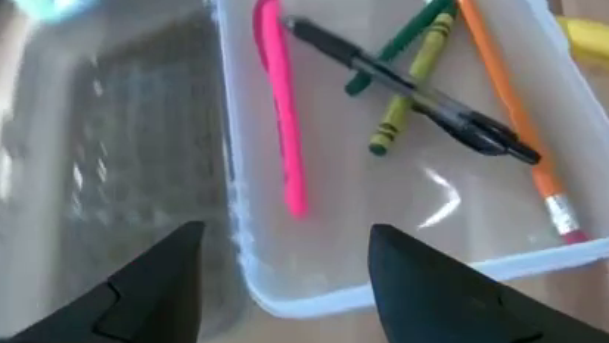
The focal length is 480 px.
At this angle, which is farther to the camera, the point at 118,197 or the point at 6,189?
the point at 6,189

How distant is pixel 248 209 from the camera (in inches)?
8.69

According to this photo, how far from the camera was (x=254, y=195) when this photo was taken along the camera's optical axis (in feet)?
0.733

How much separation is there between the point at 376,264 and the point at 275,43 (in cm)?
17.1

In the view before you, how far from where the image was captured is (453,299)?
0.075 meters

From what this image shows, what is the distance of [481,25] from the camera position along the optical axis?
9.20 inches

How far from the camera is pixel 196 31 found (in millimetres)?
293

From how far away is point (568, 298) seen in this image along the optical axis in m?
0.178

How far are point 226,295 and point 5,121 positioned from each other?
0.220 m

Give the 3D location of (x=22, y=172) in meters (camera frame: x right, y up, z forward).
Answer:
(-0.176, -0.001, 0.280)

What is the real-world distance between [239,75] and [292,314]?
5.27 inches

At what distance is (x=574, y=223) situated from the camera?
0.611ft

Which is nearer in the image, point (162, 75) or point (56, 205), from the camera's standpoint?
point (56, 205)

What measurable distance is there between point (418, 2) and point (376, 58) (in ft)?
0.143

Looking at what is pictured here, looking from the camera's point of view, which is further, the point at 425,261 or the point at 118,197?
the point at 118,197

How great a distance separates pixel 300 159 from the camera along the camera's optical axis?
0.222m

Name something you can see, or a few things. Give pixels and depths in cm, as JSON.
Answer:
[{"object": "pink pen", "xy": [279, 105], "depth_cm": 23.6}, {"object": "orange pencil", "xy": [496, 80], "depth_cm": 22.0}]

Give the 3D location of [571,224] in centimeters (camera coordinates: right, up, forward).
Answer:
(9.7, -1.9, 18.6)
